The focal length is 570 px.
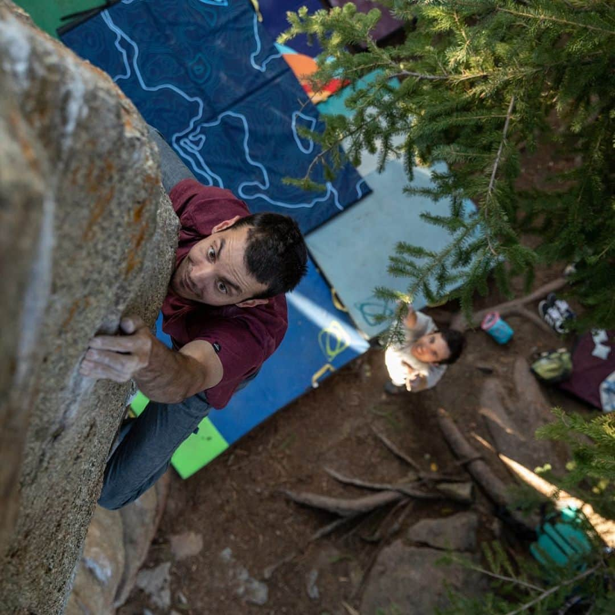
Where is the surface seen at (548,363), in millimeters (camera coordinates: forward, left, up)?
(5527, -2353, -542)

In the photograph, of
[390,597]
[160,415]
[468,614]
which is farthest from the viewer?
[390,597]

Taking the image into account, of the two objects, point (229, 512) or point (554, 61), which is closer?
point (554, 61)

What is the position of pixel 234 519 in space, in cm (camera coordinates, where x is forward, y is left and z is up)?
(488, 62, -183)

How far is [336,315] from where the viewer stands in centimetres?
515

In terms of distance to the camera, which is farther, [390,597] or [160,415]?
[390,597]

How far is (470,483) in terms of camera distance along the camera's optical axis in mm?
5074

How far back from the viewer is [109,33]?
4.70 metres

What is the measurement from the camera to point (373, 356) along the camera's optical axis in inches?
226

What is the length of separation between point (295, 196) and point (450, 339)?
198 cm

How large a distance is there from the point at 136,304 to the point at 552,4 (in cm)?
196

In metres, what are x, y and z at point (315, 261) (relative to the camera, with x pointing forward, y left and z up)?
(5.18, -0.07, 0.42)

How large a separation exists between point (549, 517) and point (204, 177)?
13.4ft

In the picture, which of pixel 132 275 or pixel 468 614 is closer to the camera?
pixel 132 275

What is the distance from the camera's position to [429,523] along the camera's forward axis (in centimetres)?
483

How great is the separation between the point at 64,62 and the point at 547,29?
209 centimetres

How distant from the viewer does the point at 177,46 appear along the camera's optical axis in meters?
4.84

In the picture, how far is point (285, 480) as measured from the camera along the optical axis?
5.09 metres

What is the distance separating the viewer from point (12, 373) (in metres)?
0.89

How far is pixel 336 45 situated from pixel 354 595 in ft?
13.4

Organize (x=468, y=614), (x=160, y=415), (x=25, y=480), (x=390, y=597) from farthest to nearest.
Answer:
(x=390, y=597), (x=468, y=614), (x=160, y=415), (x=25, y=480)

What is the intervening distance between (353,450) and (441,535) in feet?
3.48

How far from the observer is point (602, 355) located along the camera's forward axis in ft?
18.0
